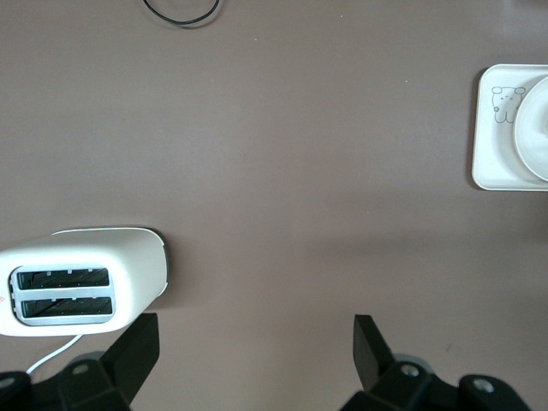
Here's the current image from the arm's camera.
**Question:** How much larger is the depth of the spot at <199, 53> than that of the spot at <124, 247>?
**Answer:** 9.1 cm.

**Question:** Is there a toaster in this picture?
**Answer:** Yes, there is.

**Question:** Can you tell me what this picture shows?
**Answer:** A view from above of a plain grayish-brown surface with a white two-slot toaster on the left, a white tray holding a round white dish at the right edge, a dark cable at the top, and black gripper parts at the bottom.

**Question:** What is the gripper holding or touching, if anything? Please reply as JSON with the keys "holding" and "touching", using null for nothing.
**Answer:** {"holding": null, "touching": null}

